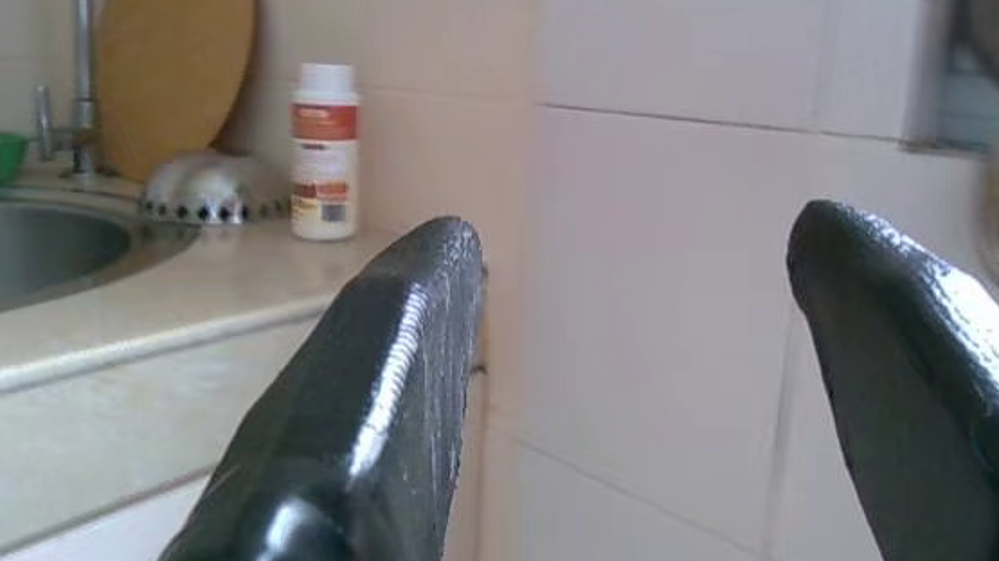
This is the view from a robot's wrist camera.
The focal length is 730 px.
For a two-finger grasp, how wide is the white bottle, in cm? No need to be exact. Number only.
5

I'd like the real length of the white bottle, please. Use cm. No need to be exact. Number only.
13

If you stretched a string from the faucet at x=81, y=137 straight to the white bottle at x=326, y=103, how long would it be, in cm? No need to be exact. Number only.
39

